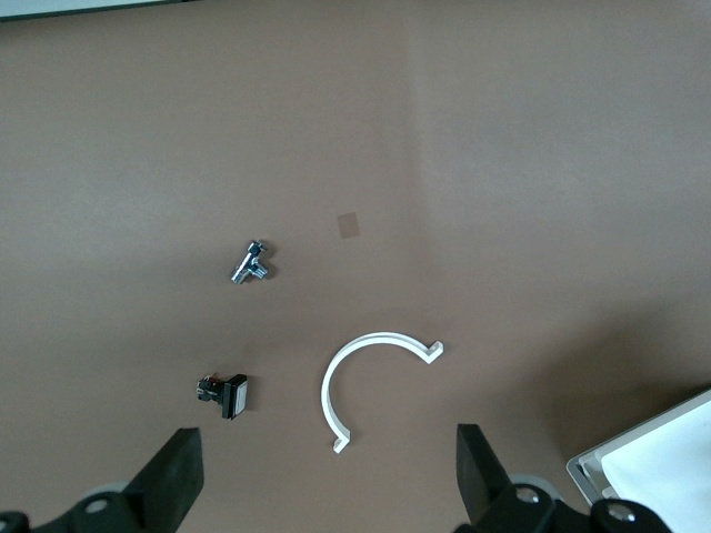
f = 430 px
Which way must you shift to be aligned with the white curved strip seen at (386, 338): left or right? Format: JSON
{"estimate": "right"}
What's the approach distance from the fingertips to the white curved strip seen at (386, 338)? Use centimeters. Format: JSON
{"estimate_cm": 37.9}
